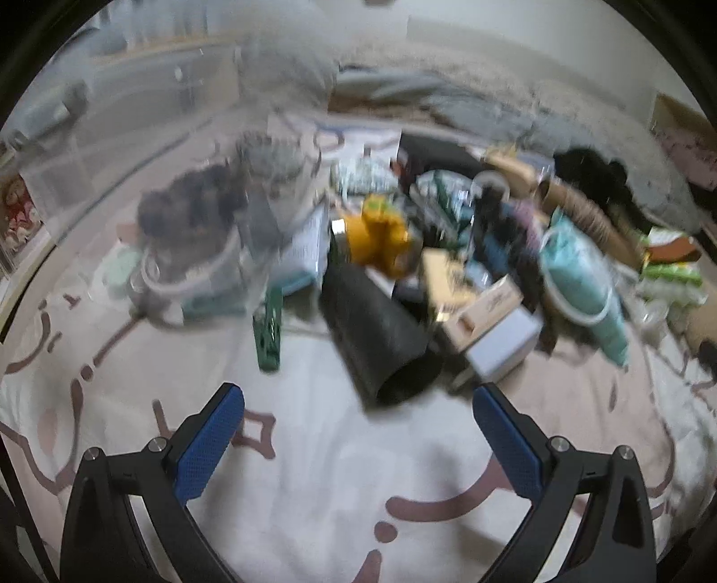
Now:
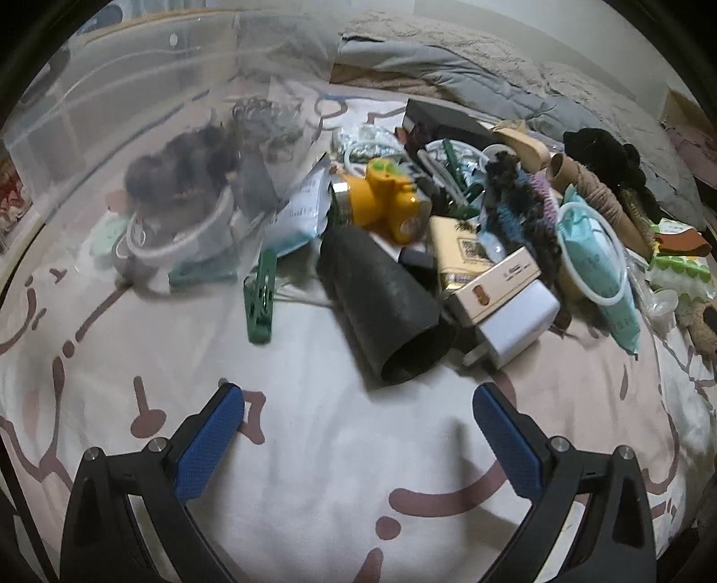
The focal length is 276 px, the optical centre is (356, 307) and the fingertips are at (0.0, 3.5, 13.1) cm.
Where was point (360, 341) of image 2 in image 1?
[359, 368]
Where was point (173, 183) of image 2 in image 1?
[186, 223]
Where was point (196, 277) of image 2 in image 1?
[208, 310]
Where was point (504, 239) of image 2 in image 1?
[490, 269]
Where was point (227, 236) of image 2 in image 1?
[236, 272]
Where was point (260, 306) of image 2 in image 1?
[269, 338]
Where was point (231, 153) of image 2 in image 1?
[239, 194]
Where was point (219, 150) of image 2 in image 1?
[227, 191]
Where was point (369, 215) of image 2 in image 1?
[365, 252]
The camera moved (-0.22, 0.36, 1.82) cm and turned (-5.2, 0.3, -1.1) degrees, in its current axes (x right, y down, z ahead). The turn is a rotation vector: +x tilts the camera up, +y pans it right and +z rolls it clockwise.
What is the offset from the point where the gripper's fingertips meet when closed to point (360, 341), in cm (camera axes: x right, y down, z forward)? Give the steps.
Same point in image 1: (359, 368)
Lens distortion: small
Without the rotation = (359, 368) rotated by (5.2, -0.3, 1.1) degrees = (357, 342)
Parallax in x = 357 - 360 = -3 px, too small to triangulate
Depth by eye ≈ 13.2 cm
Right of the camera = (x - centre x) * depth / focal length = (360 - 356) * 13.2 / 276 = 0.2 cm
Down from the camera = (y - centre y) * depth / focal length = (341 - 307) * 13.2 / 276 = 1.6 cm
From the fingertips = (right, down, depth) - fingertips = (0.2, 1.6, 13.2) - (0.0, 3.5, 13.1) = (0.2, -1.9, 0.1) cm
If I closed now, would that point be between the fingertips? maybe
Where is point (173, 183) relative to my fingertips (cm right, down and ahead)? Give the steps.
Same point in image 1: (186, 223)
Lens distortion: too large to triangulate
Depth by eye ≈ 14.6 cm
Right of the camera ≈ -12.6 cm
Down from the camera ≈ -8.6 cm
From the fingertips = (right, down, depth) - fingertips = (-12.6, -8.6, 14.6) - (0.0, 3.5, 13.1) = (-12.6, -12.1, 1.5) cm
If I closed now, would that point be between the fingertips? no
